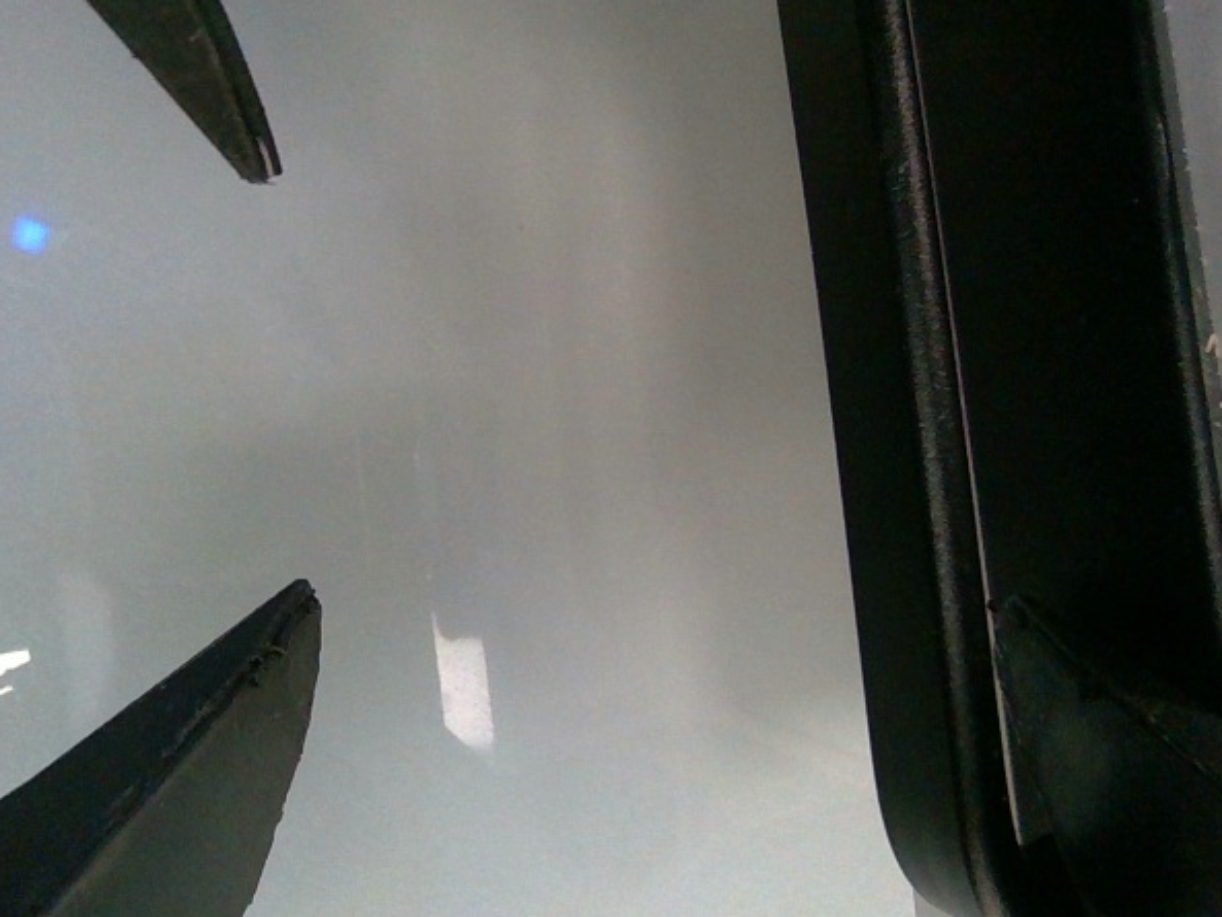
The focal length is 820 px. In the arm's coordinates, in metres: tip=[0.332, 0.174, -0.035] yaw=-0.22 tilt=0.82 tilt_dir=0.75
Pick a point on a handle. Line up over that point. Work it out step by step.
Handle: at (901, 448)
Going straight down, the gripper lands at: (348, 571)
Offset right in the image ≈ 0.011 m
Offset up in the image ≈ 0.019 m
Image right, in the arm's axes = (cos(yaw), sin(yaw)) = (cos(-0.22), sin(-0.22)) = (0.976, -0.218)
Image up, in the arm's axes = (-sin(yaw), cos(yaw)) = (0.218, 0.976)
Move = offset right · image right + offset up · image up = 0.011 · (0.976, -0.218) + 0.019 · (0.218, 0.976) = (0.015, 0.016) m
New position = tip + move = (0.332, 0.174) + (0.015, 0.016) = (0.347, 0.190) m
Length of the move = √(0.015² + 0.016²) = 0.022 m
Lined up before moving (within 0.02 m)? 0.022 ≥ 0.02, so no
